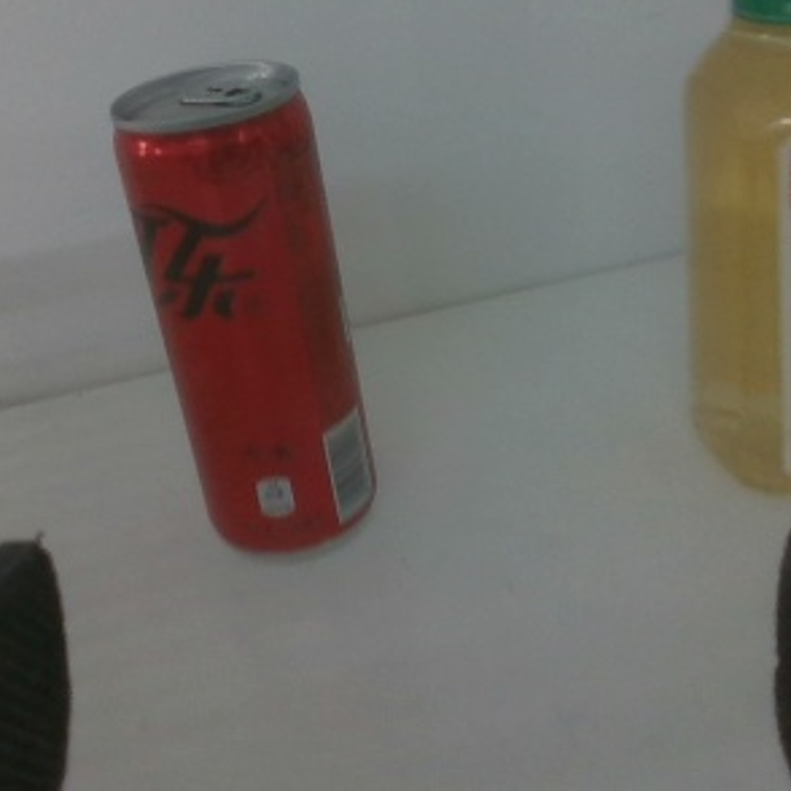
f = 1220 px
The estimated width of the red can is 5.2 centimetres.
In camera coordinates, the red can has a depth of 30.7 centimetres.
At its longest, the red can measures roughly 14.9 centimetres.
